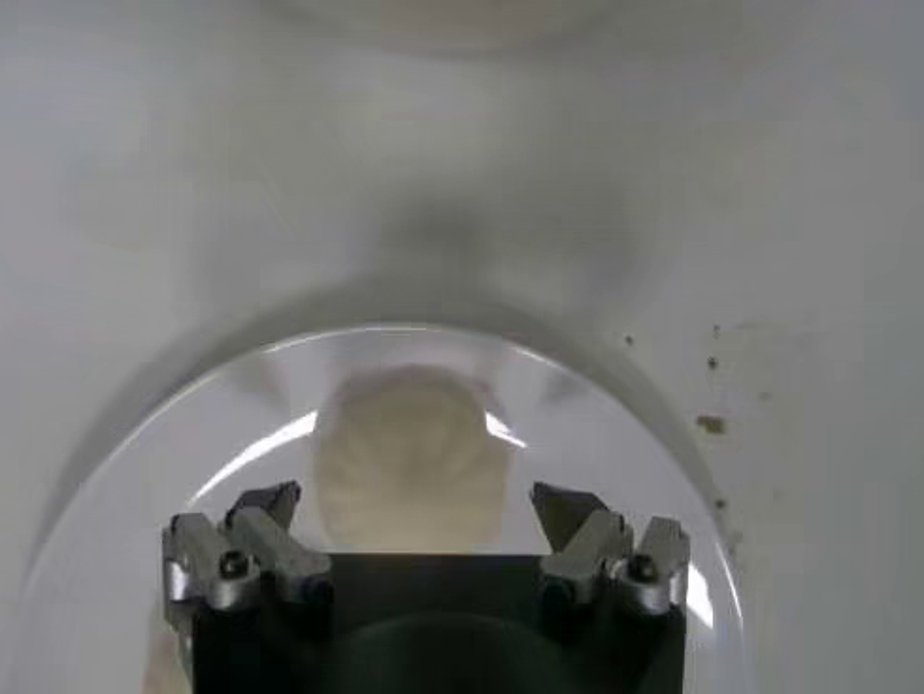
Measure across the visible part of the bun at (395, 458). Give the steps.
Physical size ≈ 8.8 cm
Edge pixels: (313, 458), (511, 458)
Size in the image = 511 - 313 = 198 px
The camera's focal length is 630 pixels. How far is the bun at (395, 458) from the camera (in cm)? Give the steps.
Depth = focal length · physical size / size in the image = 630 · 8.8 / 198 = 28.0 cm
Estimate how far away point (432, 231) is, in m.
0.290
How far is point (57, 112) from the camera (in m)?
0.277
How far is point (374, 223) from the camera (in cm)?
28.7
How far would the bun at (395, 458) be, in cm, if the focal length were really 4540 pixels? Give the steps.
Depth = focal length · physical size / size in the image = 4540 · 8.8 / 198 = 201.8 cm
